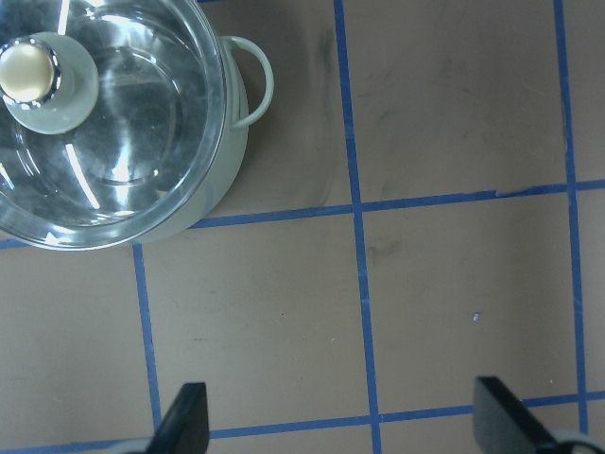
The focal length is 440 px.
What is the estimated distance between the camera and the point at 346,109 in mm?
468

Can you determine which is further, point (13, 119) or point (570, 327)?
point (570, 327)

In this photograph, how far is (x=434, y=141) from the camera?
471mm

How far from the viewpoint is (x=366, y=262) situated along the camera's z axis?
1.573 ft

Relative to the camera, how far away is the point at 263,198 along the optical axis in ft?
1.553

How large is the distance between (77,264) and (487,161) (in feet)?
1.508

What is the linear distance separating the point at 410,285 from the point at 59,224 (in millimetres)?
347

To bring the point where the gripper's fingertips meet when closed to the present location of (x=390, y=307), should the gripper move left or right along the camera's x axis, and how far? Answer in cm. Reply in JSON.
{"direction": "right", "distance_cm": 8.1}

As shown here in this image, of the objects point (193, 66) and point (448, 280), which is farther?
point (448, 280)

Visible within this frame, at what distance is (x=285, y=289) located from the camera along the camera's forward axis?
0.481m

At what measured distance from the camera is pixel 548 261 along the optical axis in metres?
0.481

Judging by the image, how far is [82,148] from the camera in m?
0.393

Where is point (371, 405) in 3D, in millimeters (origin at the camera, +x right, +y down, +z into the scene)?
(71, 204, 491)

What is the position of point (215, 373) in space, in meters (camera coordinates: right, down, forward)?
(-0.104, 0.166, 0.487)

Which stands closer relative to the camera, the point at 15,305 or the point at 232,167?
the point at 232,167

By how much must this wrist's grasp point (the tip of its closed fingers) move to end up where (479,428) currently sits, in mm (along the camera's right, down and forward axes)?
(45, 6, -18)

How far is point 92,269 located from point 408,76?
401 mm

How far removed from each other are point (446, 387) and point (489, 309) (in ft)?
0.326

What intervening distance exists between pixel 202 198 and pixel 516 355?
382mm

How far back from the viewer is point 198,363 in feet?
1.594

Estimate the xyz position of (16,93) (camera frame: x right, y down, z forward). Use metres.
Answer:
(-0.183, -0.082, 0.273)

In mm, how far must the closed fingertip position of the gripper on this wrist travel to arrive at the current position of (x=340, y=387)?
352

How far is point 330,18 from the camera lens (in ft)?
1.510

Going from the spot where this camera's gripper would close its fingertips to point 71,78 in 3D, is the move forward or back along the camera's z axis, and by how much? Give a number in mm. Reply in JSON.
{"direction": "forward", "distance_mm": 129}

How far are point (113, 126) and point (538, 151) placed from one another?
0.432 metres
